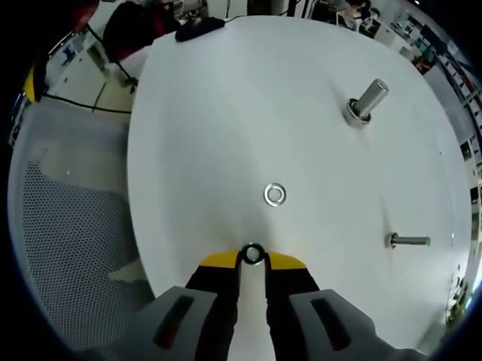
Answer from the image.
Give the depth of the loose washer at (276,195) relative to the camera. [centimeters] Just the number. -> 13.1
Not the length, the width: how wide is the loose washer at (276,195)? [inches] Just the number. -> 0.8
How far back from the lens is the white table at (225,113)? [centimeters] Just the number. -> 15.0
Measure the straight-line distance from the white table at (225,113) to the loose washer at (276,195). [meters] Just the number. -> 0.095
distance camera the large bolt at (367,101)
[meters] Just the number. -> 0.112
